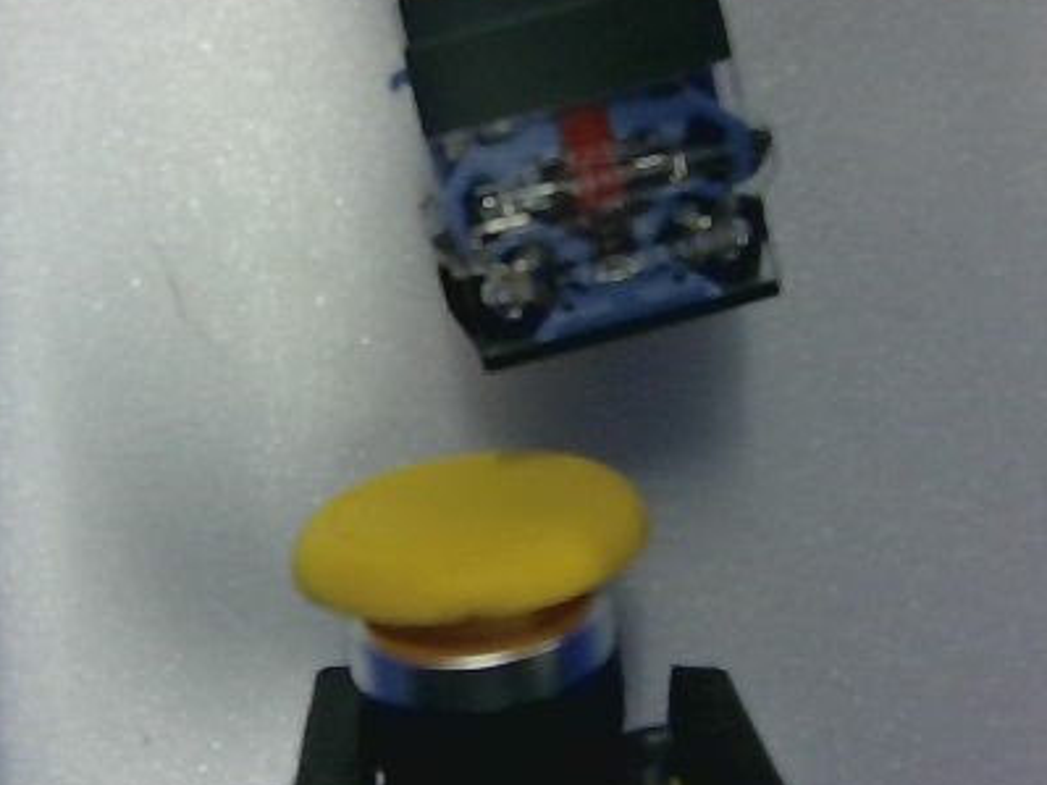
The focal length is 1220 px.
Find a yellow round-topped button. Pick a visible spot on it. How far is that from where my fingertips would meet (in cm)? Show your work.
Where the fingertips would meet: pixel (539, 738), depth ≈ 16.0 cm
Yellow round-topped button: pixel (476, 534), depth ≈ 14.3 cm
Ahead = object depth − fingertip depth = 14.3 − 16.0 = -1.7 cm
Right of the fingertips ≈ -0.9 cm
Down from the fingertips ≈ -3.0 cm
Straight-line distance = √(ahead² + right² + down²) = √((-1.7)² + (-0.9)² + (-3.0)²) = 3.6 cm
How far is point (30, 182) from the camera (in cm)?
16.8
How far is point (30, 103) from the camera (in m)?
0.167
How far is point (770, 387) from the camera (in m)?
0.169
